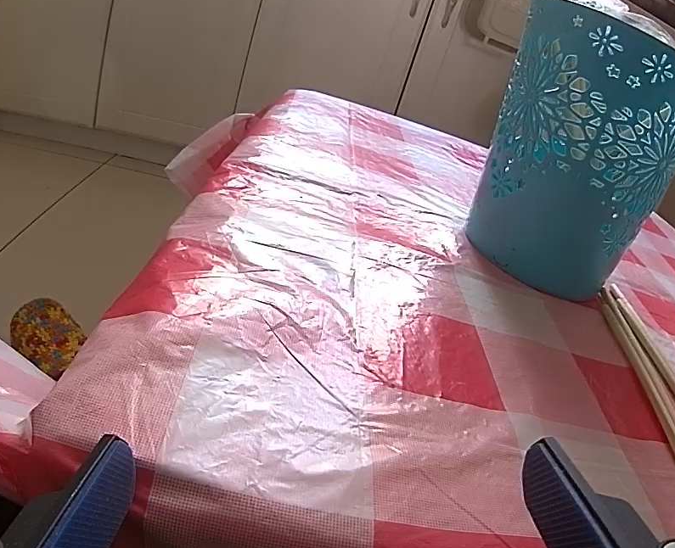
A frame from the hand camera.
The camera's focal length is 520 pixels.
Q: Depth estimate for the spot at (x=141, y=501), please. Use metres.
A: The camera is 0.109 m from the spot at (x=141, y=501).
Q: From where this photo was taken, how far away is the spot at (x=114, y=163), in metres?
A: 1.247 m from the camera.
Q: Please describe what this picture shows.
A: A teal container with floral cut-outs and some thin sticks rest on a table covered with a shiny red-and-white checked plastic cloth, with pale cabinets and a tiled floor behind it and two gripper fingers at the lower edge.
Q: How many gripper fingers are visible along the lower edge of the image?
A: Two gripper fingers.
Q: Which is farther away in this picture, the basket at (x=584, y=157) or the sticks at (x=665, y=403)?
A: Farther: the basket
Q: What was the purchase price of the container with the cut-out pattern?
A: The photo cannot show its price.
